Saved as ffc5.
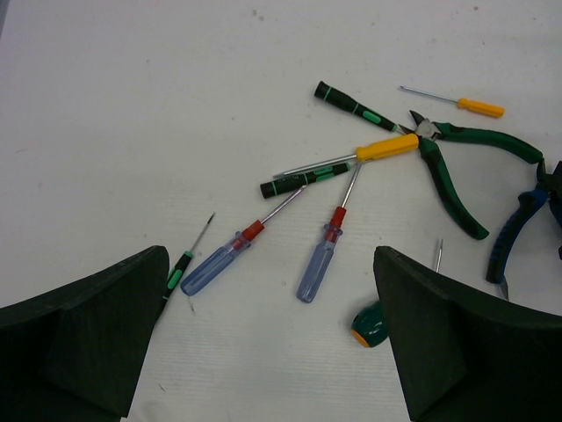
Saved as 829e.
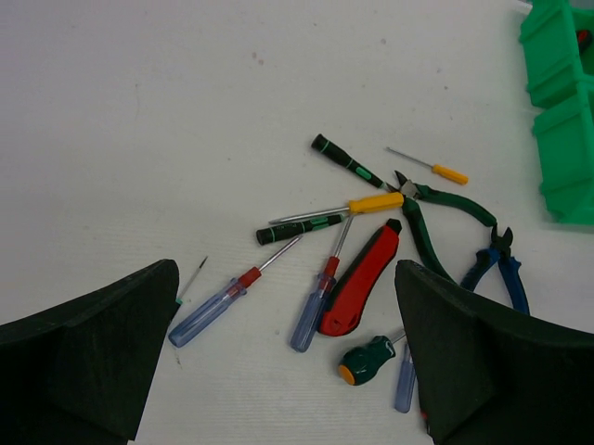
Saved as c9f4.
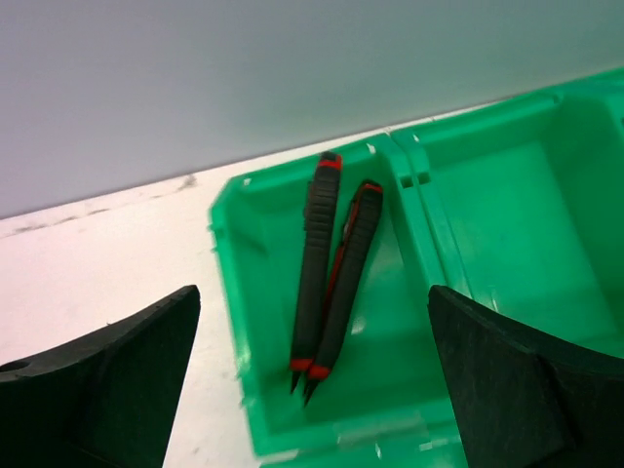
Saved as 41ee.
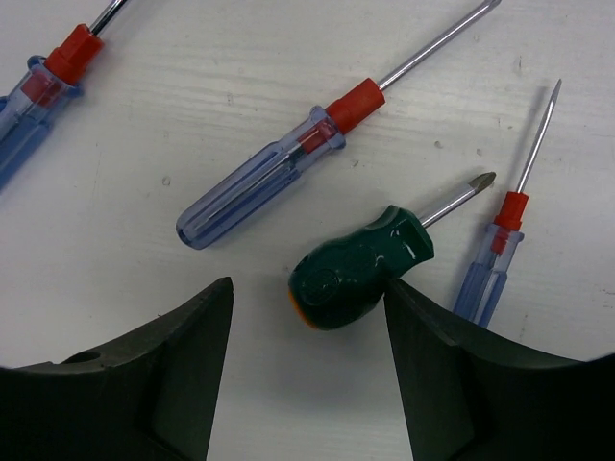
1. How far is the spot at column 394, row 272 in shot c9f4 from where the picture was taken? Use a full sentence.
The camera is separated from the spot at column 394, row 272 in shot c9f4 by 11.0 inches.
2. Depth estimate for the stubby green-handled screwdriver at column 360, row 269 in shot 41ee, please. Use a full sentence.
Seen from the camera, the stubby green-handled screwdriver at column 360, row 269 in shot 41ee lies at a depth of 5.7 inches.
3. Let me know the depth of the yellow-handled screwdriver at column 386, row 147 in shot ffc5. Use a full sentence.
From the lens, the yellow-handled screwdriver at column 386, row 147 in shot ffc5 is about 14.2 inches away.
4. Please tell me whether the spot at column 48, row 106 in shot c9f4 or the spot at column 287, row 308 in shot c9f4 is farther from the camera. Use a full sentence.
Of the pair the spot at column 48, row 106 in shot c9f4 and the spot at column 287, row 308 in shot c9f4, the one farther out is the spot at column 287, row 308 in shot c9f4.
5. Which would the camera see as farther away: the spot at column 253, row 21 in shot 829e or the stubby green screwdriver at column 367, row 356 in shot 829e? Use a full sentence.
Between the spot at column 253, row 21 in shot 829e and the stubby green screwdriver at column 367, row 356 in shot 829e, the one lying at greater depth is the spot at column 253, row 21 in shot 829e.
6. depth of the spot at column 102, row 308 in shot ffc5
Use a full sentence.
The camera sees the spot at column 102, row 308 in shot ffc5 at a depth of 3.8 inches.
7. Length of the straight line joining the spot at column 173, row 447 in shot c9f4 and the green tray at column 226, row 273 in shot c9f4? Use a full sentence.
distance from the spot at column 173, row 447 in shot c9f4 to the green tray at column 226, row 273 in shot c9f4 is roughly 6.1 inches
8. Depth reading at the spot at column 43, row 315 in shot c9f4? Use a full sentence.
Measured from the camera, the spot at column 43, row 315 in shot c9f4 is 12.4 inches away.
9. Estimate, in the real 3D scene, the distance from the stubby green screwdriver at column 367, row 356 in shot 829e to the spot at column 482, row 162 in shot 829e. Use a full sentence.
The real-world distance between the stubby green screwdriver at column 367, row 356 in shot 829e and the spot at column 482, row 162 in shot 829e is approximately 12.1 inches.
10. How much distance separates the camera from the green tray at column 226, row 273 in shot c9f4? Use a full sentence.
Judging by eye, the green tray at column 226, row 273 in shot c9f4 is 8.6 inches from the camera.
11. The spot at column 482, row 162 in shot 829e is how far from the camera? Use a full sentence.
The spot at column 482, row 162 in shot 829e appears at a camera distance of 19.1 inches.
